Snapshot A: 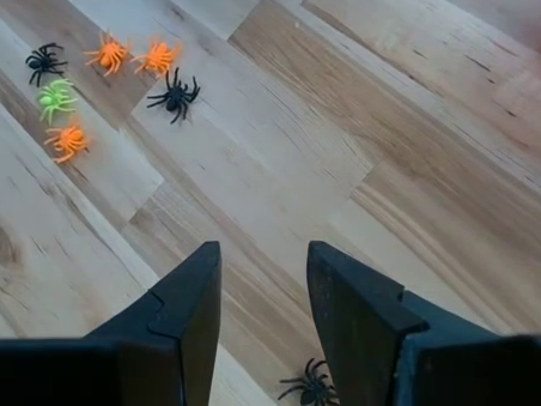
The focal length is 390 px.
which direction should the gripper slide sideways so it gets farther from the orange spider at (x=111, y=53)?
right

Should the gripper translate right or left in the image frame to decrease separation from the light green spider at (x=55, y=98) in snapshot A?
left

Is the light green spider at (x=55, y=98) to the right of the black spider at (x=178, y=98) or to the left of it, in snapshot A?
left

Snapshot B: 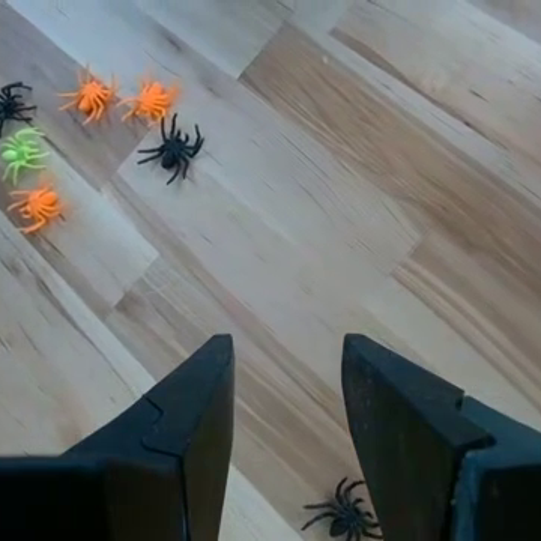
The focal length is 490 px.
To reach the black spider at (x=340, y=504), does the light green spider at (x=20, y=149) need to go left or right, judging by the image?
right

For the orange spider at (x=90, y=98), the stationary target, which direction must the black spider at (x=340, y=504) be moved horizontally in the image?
left

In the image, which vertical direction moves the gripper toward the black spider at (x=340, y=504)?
down

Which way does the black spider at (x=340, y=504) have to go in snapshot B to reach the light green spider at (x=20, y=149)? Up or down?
up

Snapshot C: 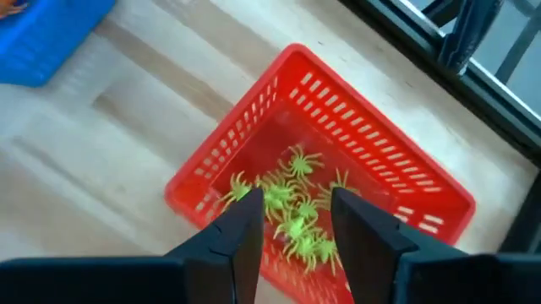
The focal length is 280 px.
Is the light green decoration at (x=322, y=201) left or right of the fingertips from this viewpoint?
right

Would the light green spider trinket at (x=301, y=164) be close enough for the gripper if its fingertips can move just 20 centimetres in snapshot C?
yes

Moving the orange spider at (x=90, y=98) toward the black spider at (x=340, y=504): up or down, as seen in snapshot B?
down

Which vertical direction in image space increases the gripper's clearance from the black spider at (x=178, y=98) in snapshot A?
down

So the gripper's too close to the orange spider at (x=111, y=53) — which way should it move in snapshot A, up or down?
down

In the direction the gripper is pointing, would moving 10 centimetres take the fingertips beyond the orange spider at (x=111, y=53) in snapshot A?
no

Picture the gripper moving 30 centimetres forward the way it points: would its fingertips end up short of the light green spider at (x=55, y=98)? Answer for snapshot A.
no

